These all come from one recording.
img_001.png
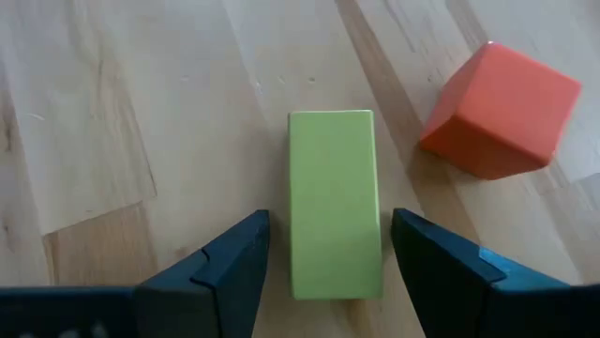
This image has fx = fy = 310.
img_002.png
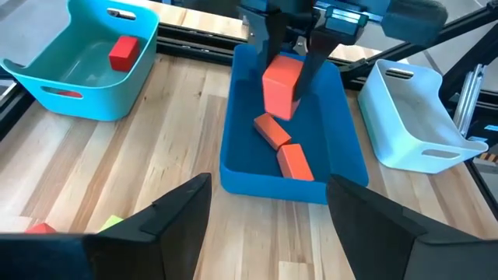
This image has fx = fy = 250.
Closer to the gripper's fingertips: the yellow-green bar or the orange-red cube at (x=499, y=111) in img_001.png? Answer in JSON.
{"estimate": "yellow-green bar"}
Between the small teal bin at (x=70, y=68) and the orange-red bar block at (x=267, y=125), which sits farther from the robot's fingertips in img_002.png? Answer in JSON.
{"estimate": "small teal bin"}
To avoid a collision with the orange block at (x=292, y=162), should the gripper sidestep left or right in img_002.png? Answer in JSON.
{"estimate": "left"}
